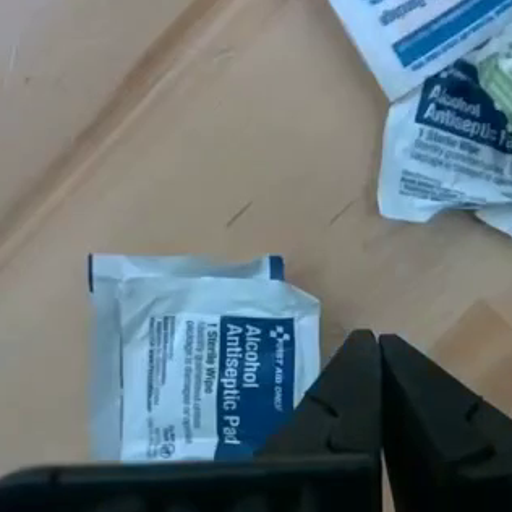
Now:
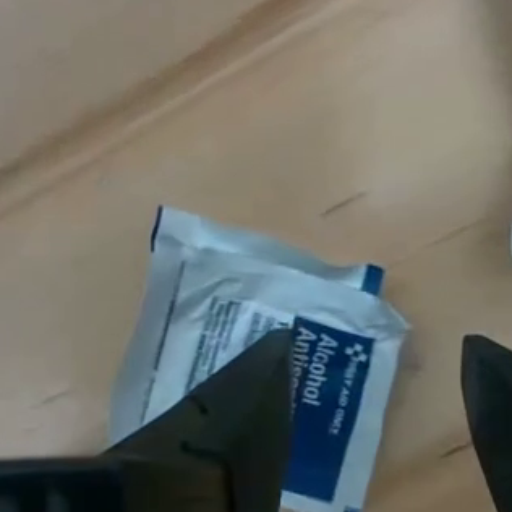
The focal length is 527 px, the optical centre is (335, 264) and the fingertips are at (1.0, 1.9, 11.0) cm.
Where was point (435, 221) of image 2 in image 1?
[321, 204]
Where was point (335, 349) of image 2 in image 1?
[260, 335]
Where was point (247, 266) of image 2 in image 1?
[170, 284]
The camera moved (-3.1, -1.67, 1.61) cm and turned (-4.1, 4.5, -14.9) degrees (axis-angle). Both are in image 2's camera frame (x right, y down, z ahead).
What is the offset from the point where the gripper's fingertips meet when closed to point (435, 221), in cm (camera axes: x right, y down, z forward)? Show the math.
Match in image 1: (321, 204)
Lens distortion: small
With the camera's turn undone = (321, 204) rotated by (4.1, -4.5, 14.9) degrees = (301, 158)
Disparity in x = 301 - 435 = -134 px
Pixels from centre = 301 - 335 = -34 px
Depth = (focal length * move right - pixels from centre * move ahead) / disparity = (527 * (-3.1) - (-34) * 1.61) / (-134) = (-1633.7 - (-54.74)) / (-134) = -1578.96 / (-134) = 11.8 cm
Right of the camera = (x - centre x) * depth / focal length = (435 - 335) * 11.8 / 527 = 2.2 cm
Down from the camera = (y - centre y) * depth / focal length = (221 - 264) * 11.8 / 527 = -1.0 cm
From the fingertips = (right, down, depth) - fingertips = (2.2, -1.0, 11.8) - (1.0, 1.9, 11.0) = (1.2, -2.9, 0.8) cm
Would the fingertips close on that exact spot? no
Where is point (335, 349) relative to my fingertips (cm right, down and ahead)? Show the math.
Match in image 1: (260, 335)
Lens distortion: small
With the camera's turn undone = (260, 335) rotated by (4.1, -4.5, 14.9) degrees = (207, 271)
Disparity in x = 207 - 335 = -128 px
Pixels from centre = 207 - 335 = -128 px
Depth = (focal length * move right - pixels from centre * move ahead) / disparity = (527 * (-3.1) - (-128) * 1.61) / (-128) = (-1633.7 - (-206.08)) / (-128) = -1427.62 / (-128) = 11.2 cm
Right of the camera = (x - centre x) * depth / focal length = (335 - 335) * 11.2 / 527 = 0.0 cm
Down from the camera = (y - centre y) * depth / focal length = (349 - 264) * 11.2 / 527 = 1.8 cm
From the fingertips = (right, down, depth) - fingertips = (0.0, 1.8, 11.2) - (1.0, 1.9, 11.0) = (-1.0, -0.1, 0.2) cm
Would the fingertips close on that exact spot? yes
